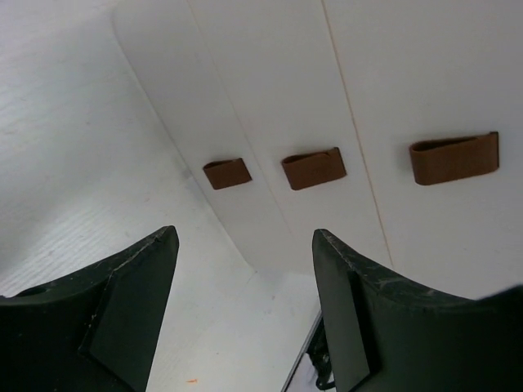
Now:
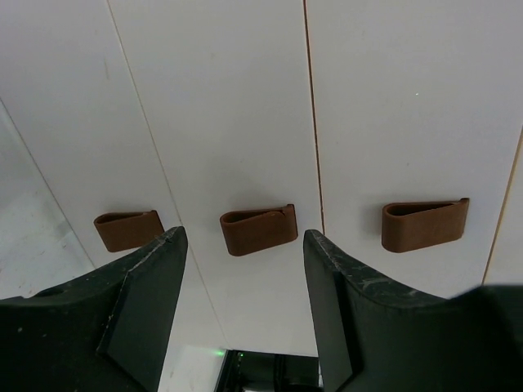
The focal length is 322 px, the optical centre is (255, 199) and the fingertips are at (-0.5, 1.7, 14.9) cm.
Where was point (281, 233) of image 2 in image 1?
[330, 171]
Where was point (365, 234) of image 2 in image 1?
[400, 171]
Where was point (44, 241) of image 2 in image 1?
[173, 181]
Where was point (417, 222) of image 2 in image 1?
[440, 156]
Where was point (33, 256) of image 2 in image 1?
[167, 191]
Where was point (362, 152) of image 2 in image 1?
[385, 98]
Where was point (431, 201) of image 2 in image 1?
[458, 137]
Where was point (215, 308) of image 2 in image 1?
[293, 235]
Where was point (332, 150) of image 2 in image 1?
[360, 98]
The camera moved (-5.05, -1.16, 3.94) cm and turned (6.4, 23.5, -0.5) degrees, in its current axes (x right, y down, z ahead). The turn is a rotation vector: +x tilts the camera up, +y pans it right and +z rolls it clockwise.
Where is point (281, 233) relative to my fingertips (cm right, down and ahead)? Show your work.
Match in image 1: (330, 171)
Lens distortion: small
With the camera's turn undone = (330, 171) rotated by (-6.4, -23.5, 0.5) degrees = (196, 208)
Shift in x = 196 - 281 = -85 px
Pixels from centre = 196 - 255 = -59 px
Depth = (focal length × move right - pixels from centre × move ahead) / shift = (322 × (-5.05) - (-59) × 3.94) / (-85) = (-1626.1 - (-232.46)) / (-85) = -1393.64 / (-85) = 16.4 cm
Right of the camera = (x - centre x) × depth / focal length = (281 - 255) × 16.4 / 322 = 1.3 cm
Down from the camera = (y - centre y) × depth / focal length = (233 - 199) × 16.4 / 322 = 1.7 cm
From the fingertips = (right, down, depth) - fingertips = (1.3, 1.7, 16.4) - (-0.5, 1.7, 14.9) = (1.8, 0.0, 1.5) cm
If I closed now, would that point be between the fingertips? maybe
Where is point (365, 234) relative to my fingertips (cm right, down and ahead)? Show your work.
Match in image 1: (400, 171)
Lens distortion: small
With the camera's turn undone = (400, 171) rotated by (-6.4, -23.5, 0.5) degrees = (259, 209)
Shift in x = 259 - 365 = -106 px
Pixels from centre = 259 - 255 = 4 px
Depth = (focal length × move right - pixels from centre × move ahead) / shift = (322 × (-5.05) - 4 × 3.94) / (-106) = (-1626.1 - 15.76) / (-106) = -1641.86 / (-106) = 15.5 cm
Right of the camera = (x - centre x) × depth / focal length = (365 - 255) × 15.5 / 322 = 5.3 cm
Down from the camera = (y - centre y) × depth / focal length = (234 - 199) × 15.5 / 322 = 1.7 cm
From the fingertips = (right, down, depth) - fingertips = (5.3, 1.7, 15.5) - (-0.5, 1.7, 14.9) = (5.8, 0.0, 0.6) cm
If I closed now, would that point be between the fingertips? no
